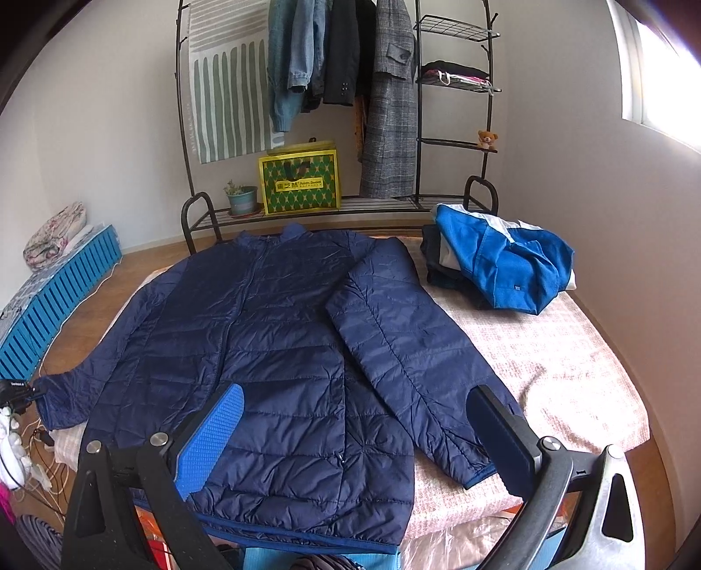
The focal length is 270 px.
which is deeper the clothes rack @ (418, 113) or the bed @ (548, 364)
The clothes rack.
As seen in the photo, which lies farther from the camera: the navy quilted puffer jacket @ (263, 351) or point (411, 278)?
Point (411, 278).
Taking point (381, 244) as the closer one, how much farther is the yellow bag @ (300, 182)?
About 0.482 m.
